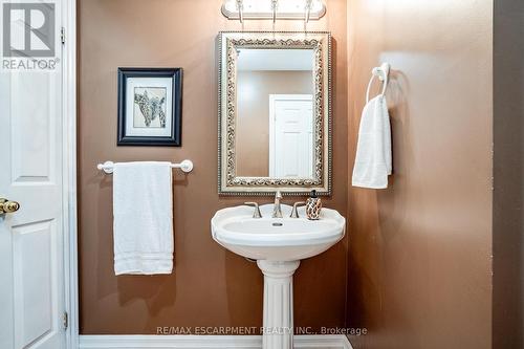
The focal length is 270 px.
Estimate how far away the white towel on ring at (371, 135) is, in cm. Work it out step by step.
Opposite edges: (383, 94), (369, 188)
Actual size ≈ 36.3 cm
Size in the image = √((383 - 369)² + (188 - 94)²) = 95 px
Depth = focal length × actual size / size in the image = 270 × 36.3 / 95 = 103.2 cm
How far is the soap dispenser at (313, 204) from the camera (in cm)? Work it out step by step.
Opposite edges: (313, 189), (313, 220)
Actual size ≈ 16.6 cm
Size in the image = 220 - 189 = 31 px
Depth = focal length × actual size / size in the image = 270 × 16.6 / 31 = 144.6 cm
